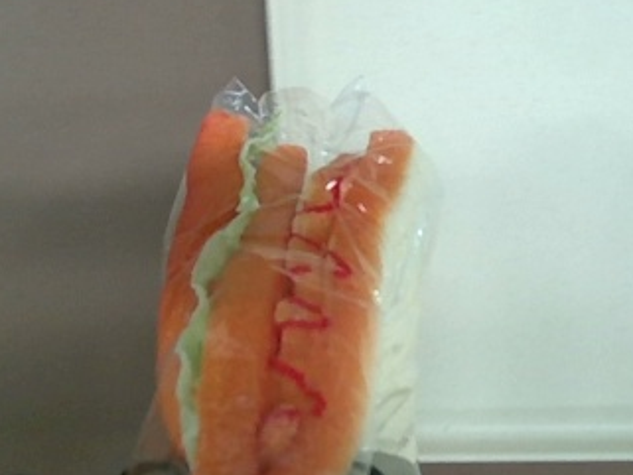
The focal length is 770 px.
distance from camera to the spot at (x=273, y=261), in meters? Depth: 0.131 m.
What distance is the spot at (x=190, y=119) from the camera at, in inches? Roughly 12.7 in from the viewpoint.
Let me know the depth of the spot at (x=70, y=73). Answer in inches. I'd say 12.8 in.
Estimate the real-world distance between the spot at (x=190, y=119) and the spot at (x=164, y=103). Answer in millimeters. Best guess: 13 mm.
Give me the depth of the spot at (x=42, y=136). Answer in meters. The spot at (x=42, y=136) sits about 0.332 m away.
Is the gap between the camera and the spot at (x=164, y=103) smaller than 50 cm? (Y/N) Y.
